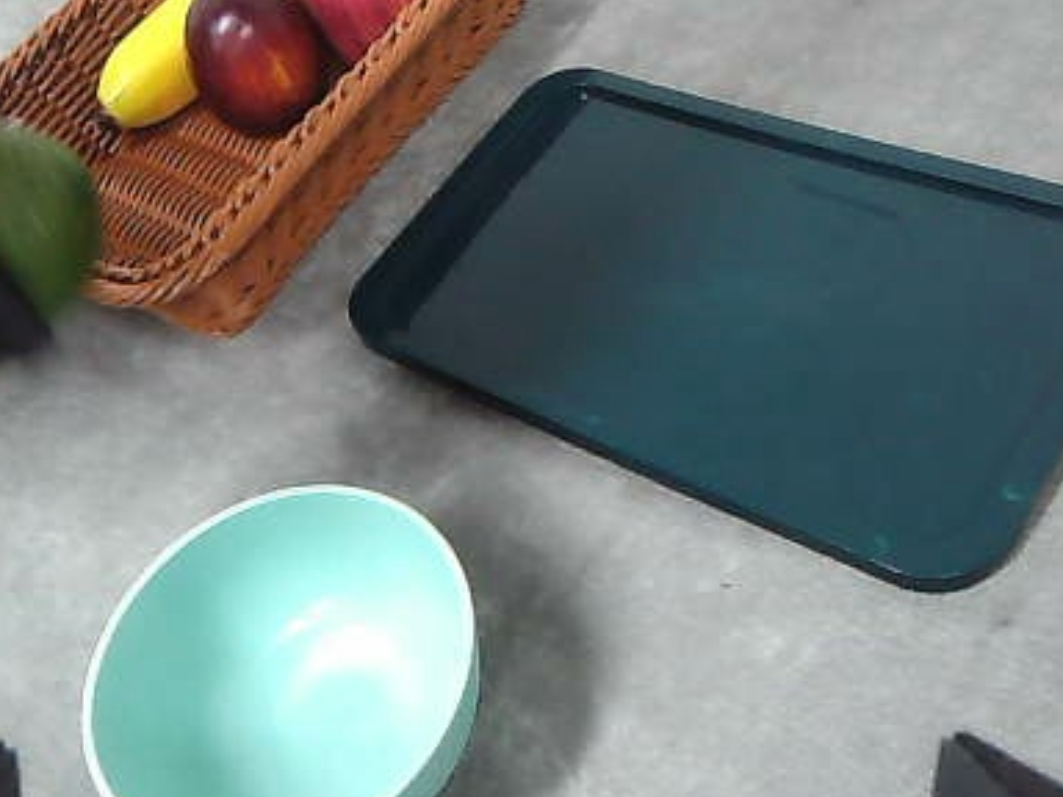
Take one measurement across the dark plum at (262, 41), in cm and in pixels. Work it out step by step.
Actual size: about 6.1 cm
Opposite edges: (203, 101), (301, 3)
Size in the image = sqrt((301 - 203)^2 + (101 - 3)^2) = 139 px
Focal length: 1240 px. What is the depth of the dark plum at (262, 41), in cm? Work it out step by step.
Distance from the camera = focal length * actual size / size in the image = 1240 * 6.1 / 139 = 54.4 cm
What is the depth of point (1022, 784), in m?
0.108
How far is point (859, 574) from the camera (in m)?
0.386
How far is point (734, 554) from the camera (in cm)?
40.2
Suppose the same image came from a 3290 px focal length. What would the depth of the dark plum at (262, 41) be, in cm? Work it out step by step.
Distance from the camera = focal length * actual size / size in the image = 3290 * 6.1 / 139 = 144.4 cm
